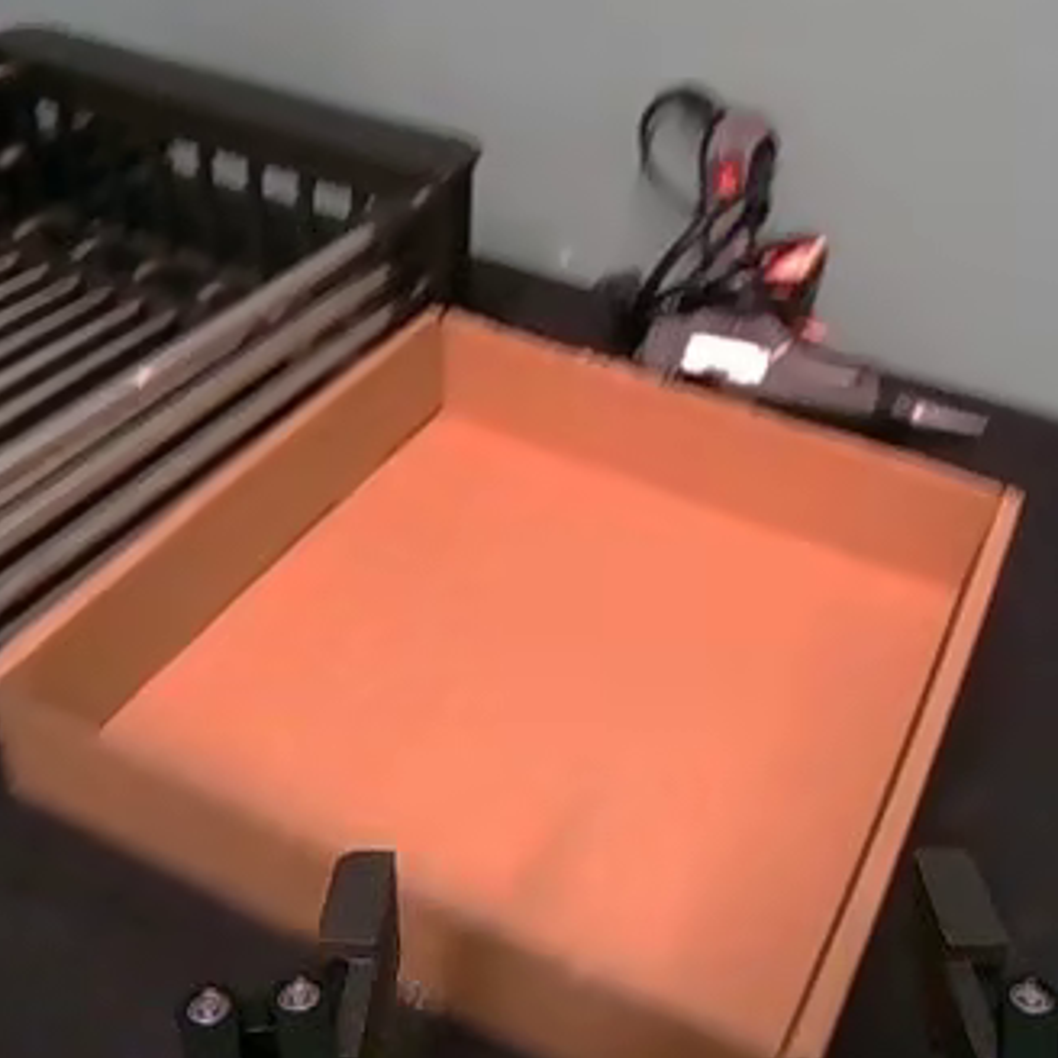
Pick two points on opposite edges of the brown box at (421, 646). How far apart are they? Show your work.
Real size ~ 20.0 cm
Edges: (138, 538), (904, 830)
Size in the image = sqrt((904 - 138)**2 + (830 - 538)**2) = 820 px
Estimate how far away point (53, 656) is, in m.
0.30
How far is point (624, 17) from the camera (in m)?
0.47
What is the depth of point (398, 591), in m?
0.37
